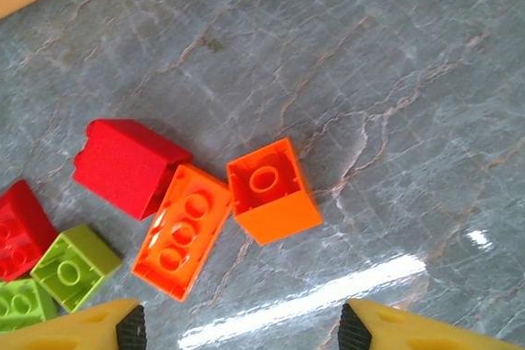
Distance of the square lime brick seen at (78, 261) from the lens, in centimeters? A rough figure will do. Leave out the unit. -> 18
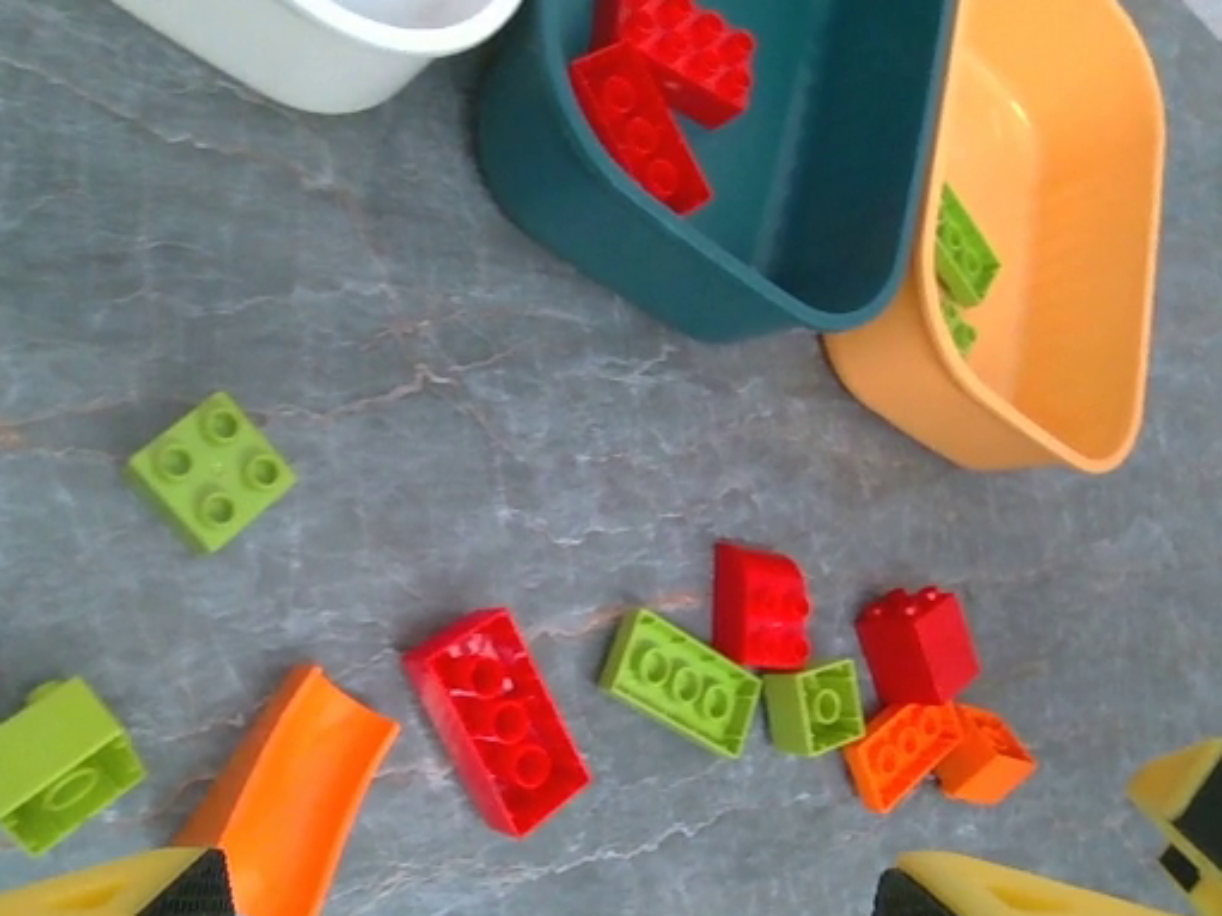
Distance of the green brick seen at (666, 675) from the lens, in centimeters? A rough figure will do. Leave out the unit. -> 33
